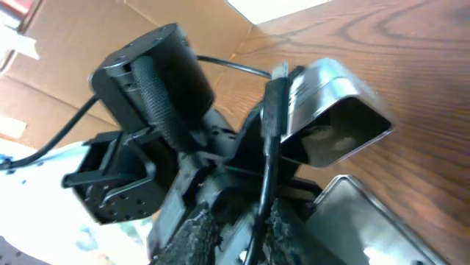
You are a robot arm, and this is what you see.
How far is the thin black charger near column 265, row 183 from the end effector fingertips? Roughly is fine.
2 centimeters.
